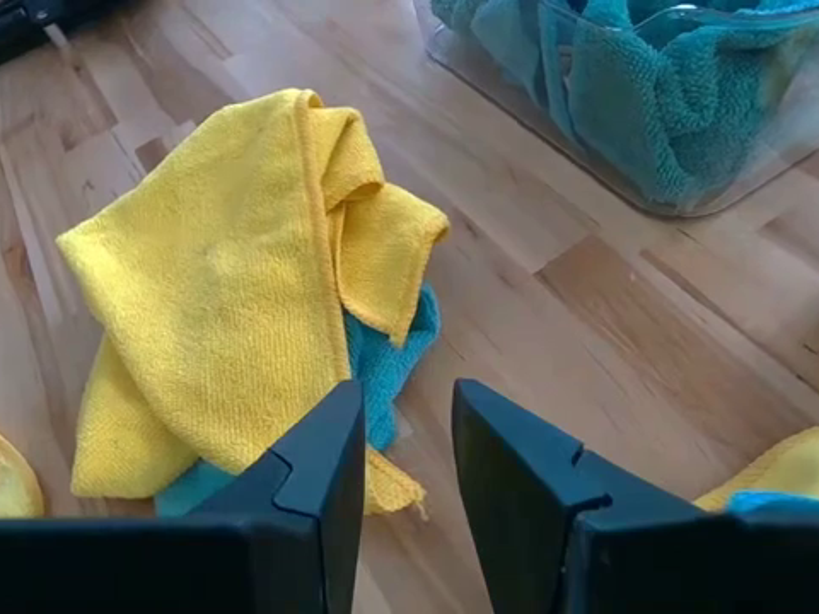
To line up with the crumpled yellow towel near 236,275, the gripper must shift left.
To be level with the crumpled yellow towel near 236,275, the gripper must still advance 5.1 in.
